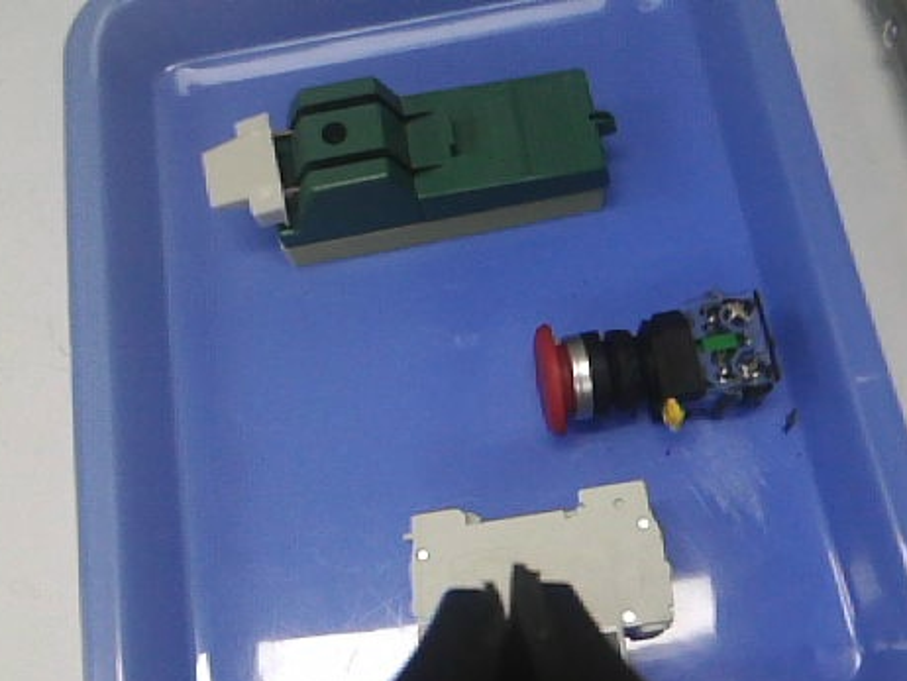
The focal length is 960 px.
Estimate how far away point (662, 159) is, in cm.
36.4
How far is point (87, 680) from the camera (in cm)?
29.9
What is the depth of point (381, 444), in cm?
34.0
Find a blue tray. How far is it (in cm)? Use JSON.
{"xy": [275, 411], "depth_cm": 34.6}
